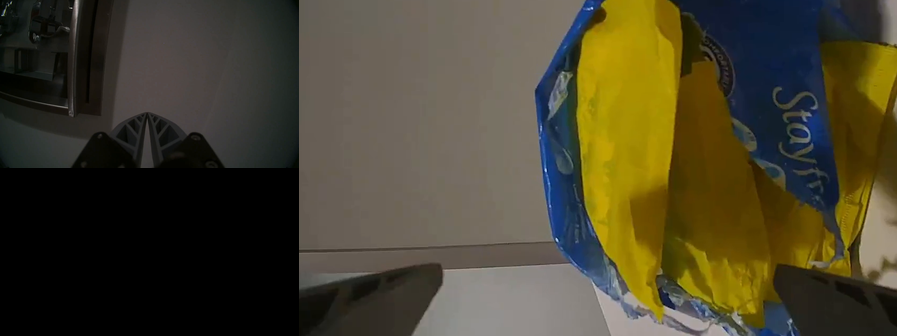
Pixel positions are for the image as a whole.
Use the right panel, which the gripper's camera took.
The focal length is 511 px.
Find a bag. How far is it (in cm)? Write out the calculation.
Location: (755, 18)
Edges: (535, 87), (874, 178)
Size in the image = sqrt((874 - 535)^2 + (178 - 87)^2) = 351 px
True size: about 12.7 cm
Depth = focal length * true size / size in the image = 511 * 12.7 / 351 = 18.5 cm
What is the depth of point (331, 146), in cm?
69.3
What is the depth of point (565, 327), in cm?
246.5
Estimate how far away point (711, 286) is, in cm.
17.9
